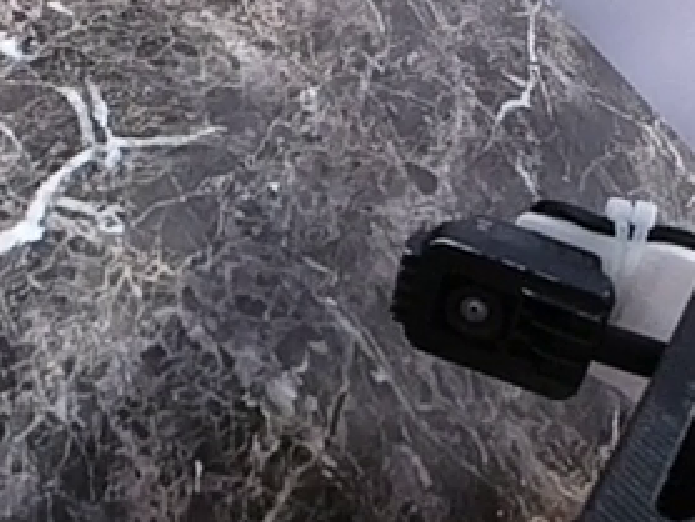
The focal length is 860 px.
| camera range gap the point at (398, 228) over the point at (201, 495) | 4.3 inches |
| lens-to-point at (341, 505) distance | 9.1 inches |
| the point at (186, 313) range from camera | 9.3 inches |
| the point at (63, 495) camera distance | 7.2 inches |
